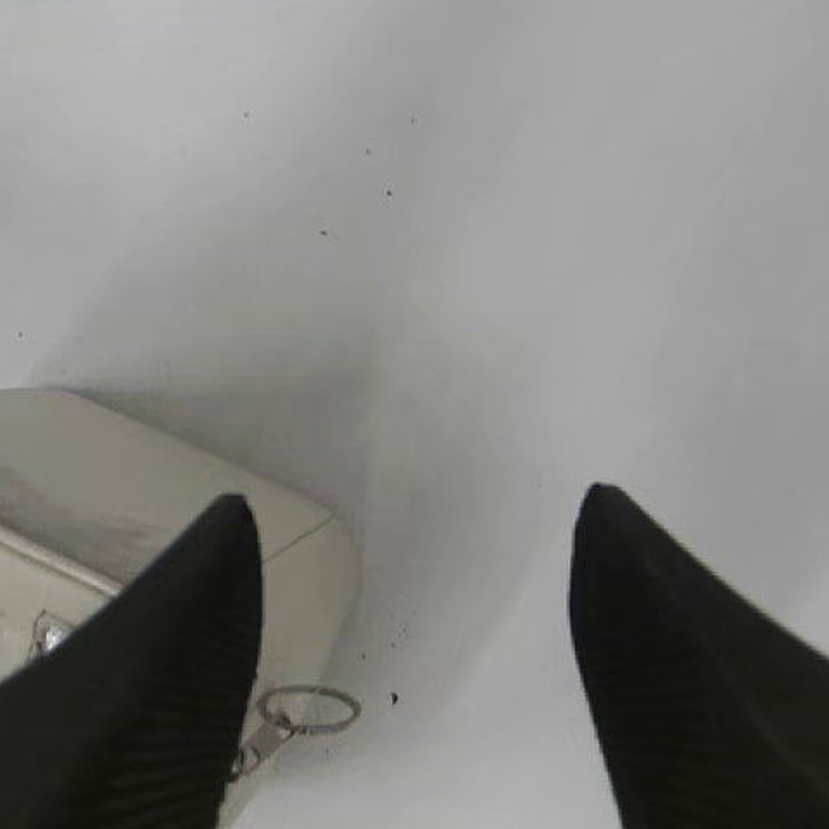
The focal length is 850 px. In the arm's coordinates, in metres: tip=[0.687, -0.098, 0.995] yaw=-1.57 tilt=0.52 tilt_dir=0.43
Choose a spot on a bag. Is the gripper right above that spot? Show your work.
Bag: pixel (78, 475)
Going straight down, the gripper lands at: (530, 470)
Error right in the picture ≈ -0.140 m
Error up in the picture ≈ 0.001 m
Picture right, in the arm's axes = (cos(yaw), sin(yaw)) = (cos(-1.57), sin(-1.57)) = (0.001, -1.000)
Picture up, in the arm's axes = (-sin(yaw), cos(yaw)) = (1.000, 0.001)
Move = error right * picture right + error up * picture up = -0.140 * (0.001, -1.000) + 0.001 * (1.000, 0.001) = (0.001, 0.140) m
Target = tip + move = (0.687, -0.098) + (0.001, 0.140) = (0.688, 0.042) m
Length of the move = sqrt(0.001^2 + 0.140^2) = 0.140 m
Lined up (within 0.02 m)? 0.140 >= 0.02, so no
